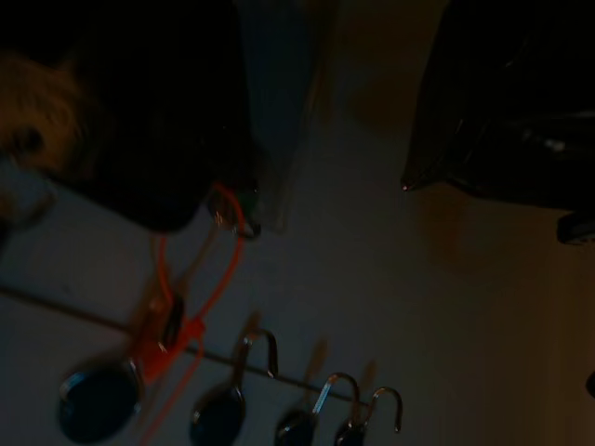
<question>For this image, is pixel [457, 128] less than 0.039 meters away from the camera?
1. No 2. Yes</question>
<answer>1</answer>
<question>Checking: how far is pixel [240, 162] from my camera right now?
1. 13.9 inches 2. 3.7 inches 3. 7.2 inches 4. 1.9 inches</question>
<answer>2</answer>
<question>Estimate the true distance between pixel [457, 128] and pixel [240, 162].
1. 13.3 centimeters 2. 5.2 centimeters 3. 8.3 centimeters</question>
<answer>2</answer>
